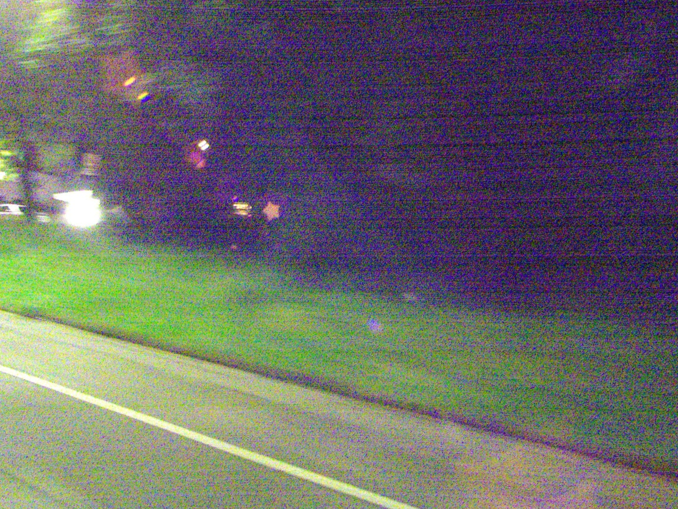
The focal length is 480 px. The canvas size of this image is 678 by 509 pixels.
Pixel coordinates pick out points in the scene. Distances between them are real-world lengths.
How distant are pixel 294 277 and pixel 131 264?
330cm

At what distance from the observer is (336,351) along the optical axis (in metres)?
5.54

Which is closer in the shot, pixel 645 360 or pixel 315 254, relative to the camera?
pixel 645 360

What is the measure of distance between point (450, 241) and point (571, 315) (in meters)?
7.29

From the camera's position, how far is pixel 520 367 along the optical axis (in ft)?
17.8

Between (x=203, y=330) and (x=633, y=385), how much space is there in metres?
5.06

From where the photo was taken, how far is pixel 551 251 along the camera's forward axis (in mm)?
15148

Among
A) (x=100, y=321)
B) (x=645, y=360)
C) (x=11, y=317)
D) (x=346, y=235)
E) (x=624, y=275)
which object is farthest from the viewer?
(x=624, y=275)

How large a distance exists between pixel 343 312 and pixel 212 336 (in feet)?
6.48

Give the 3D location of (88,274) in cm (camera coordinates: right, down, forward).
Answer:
(-462, 35, 849)

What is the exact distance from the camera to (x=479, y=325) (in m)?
6.65

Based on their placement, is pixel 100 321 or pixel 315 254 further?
pixel 315 254

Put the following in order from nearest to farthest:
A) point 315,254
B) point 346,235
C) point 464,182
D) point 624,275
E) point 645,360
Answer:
point 645,360, point 464,182, point 346,235, point 315,254, point 624,275

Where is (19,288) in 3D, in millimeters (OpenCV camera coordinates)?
(-5692, 580, 8071)

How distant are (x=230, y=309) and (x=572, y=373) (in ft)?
14.6

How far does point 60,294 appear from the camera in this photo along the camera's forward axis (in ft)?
25.6

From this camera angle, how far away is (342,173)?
11.5 meters

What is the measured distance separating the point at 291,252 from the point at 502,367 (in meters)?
7.84

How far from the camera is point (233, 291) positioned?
741 cm

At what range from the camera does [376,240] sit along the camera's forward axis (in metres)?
13.8

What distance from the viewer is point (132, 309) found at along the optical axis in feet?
23.2

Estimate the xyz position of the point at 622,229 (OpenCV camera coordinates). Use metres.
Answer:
(7.50, -0.62, 13.41)

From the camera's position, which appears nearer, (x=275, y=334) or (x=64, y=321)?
(x=275, y=334)
